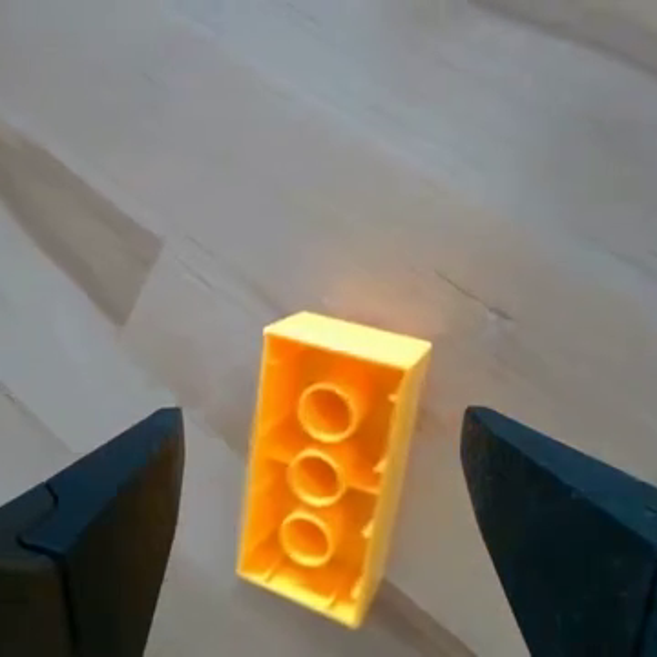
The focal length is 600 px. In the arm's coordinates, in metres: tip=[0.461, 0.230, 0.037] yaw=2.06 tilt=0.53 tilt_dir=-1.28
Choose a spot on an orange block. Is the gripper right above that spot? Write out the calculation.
Orange block: pixel (342, 373)
Where the gripper would land: (363, 404)
Gap right in the picture ≈ -0.006 m
Gap up in the picture ≈ 0.006 m
Picture right, in the arm's axes = (cos(yaw), sin(yaw)) = (cos(2.06), sin(2.06)) = (-0.470, 0.883)
Picture up, in the arm's axes = (-sin(yaw), cos(yaw)) = (-0.883, -0.470)
Move = gap right · picture right + gap up · picture up = -0.006 · (-0.470, 0.883) + 0.006 · (-0.883, -0.470) = (-0.002, -0.008) m
Target = tip + move = (0.461, 0.230) + (-0.002, -0.008) = (0.459, 0.222) m
Distance to move = √((-0.002)² + (-0.008)²) = 0.008 m
Lined up (within 0.02 m)? 0.008 < 0.02, so yes
